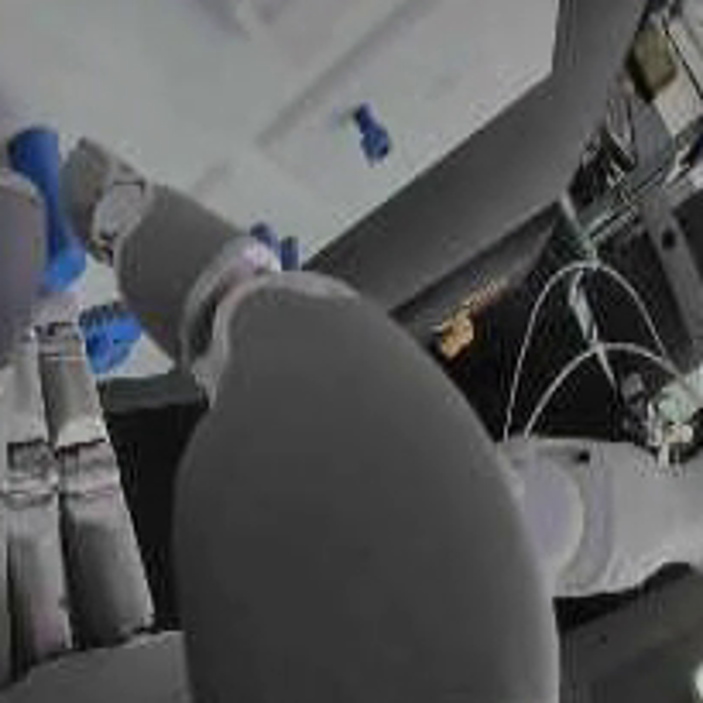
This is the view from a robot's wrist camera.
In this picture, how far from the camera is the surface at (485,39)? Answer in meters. 0.230m.
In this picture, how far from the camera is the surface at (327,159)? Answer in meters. 0.239m.
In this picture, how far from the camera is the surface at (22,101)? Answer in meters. 0.103m.
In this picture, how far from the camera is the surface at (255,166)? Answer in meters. 0.210m.
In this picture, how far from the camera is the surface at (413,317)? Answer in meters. 1.432m.
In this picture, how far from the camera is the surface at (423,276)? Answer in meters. 0.664m.
